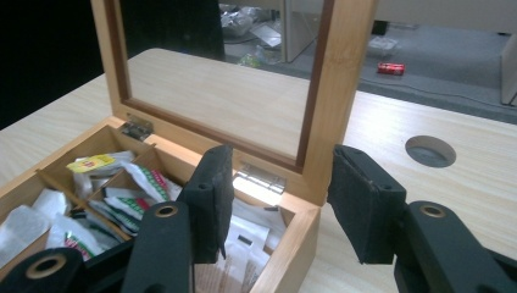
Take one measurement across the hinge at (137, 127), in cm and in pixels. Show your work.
Physical size ≈ 1.9 cm
Edge pixels: (133, 137), (142, 119)
Apparent size = √((142 − 133)² + (137 − 119)²) = 20 px
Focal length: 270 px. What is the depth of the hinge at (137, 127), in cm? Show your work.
Distance = focal length × physical size / apparent size = 270 × 1.9 / 20 = 25.6 cm
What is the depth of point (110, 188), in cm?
20.3
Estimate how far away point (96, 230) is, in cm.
17.7
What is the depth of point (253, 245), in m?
0.17
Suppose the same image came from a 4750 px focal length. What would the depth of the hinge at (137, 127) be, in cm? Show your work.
Distance = focal length × physical size / apparent size = 4750 × 1.9 / 20 = 451.2 cm
